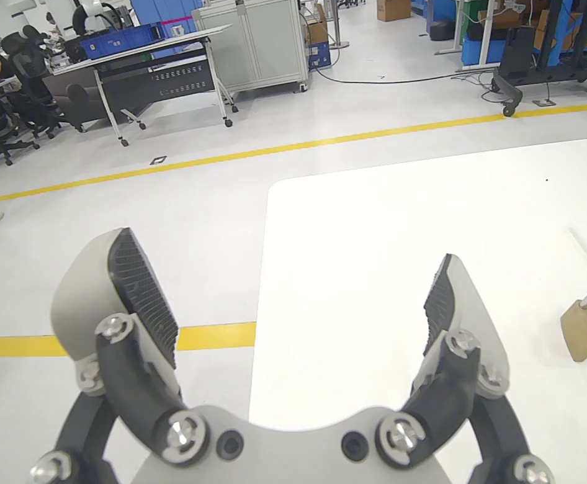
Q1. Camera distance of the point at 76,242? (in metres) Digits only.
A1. 1.80

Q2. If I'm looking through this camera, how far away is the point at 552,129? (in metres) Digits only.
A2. 1.77

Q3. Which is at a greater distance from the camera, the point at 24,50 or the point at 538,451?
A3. point at 24,50

